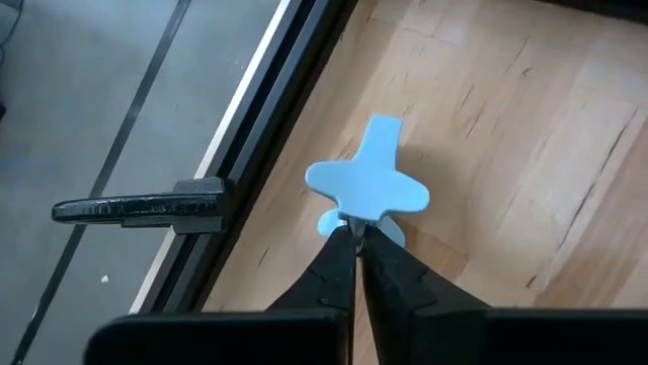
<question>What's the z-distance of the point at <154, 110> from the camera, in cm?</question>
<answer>Roughly 137.2cm.</answer>
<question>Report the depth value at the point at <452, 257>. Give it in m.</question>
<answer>Close to 0.129m.</answer>
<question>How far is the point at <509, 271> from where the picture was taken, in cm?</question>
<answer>The depth is 12.1cm.</answer>
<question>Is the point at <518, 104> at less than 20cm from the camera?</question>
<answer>Yes</answer>
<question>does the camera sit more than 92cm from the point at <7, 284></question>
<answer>Yes</answer>
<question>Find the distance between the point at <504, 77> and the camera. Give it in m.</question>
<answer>That's 0.128m.</answer>
